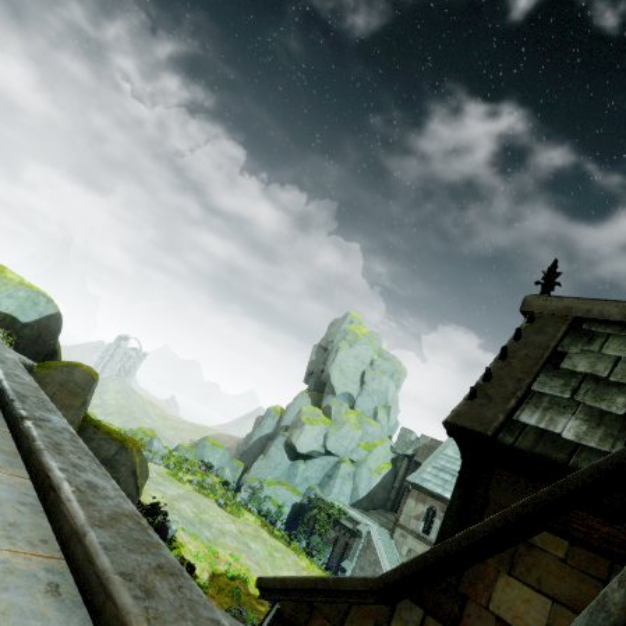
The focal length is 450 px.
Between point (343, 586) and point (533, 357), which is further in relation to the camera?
point (533, 357)

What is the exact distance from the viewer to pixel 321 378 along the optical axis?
43.8 m

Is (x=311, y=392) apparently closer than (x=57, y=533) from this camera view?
No

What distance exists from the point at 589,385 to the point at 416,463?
113 ft

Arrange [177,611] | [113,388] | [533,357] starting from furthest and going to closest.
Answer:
[113,388] → [533,357] → [177,611]

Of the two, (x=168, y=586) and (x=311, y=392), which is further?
(x=311, y=392)

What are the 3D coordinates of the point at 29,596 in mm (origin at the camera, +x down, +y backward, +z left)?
(1475, -2351, 1471)

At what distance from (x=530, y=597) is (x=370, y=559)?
2750 cm

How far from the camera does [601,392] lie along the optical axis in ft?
21.0

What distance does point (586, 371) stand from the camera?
6.82 metres

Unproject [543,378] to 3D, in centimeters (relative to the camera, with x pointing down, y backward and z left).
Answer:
(104, -703, -362)

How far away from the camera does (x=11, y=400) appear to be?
5230mm

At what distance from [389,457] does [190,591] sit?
3943 cm

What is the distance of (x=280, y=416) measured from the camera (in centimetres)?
4458

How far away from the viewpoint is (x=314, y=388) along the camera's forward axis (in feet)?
149

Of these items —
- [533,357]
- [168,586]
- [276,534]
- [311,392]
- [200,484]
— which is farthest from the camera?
[311,392]

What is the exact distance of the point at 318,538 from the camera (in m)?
32.6

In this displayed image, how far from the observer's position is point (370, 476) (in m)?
36.9

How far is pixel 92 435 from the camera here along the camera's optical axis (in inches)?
578

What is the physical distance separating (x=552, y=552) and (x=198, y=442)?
37.3m

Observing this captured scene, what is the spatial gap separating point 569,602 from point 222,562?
18.9 m

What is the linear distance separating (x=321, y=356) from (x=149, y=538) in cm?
4937

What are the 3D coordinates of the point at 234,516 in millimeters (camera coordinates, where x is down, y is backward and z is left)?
(12369, -27279, 4722)
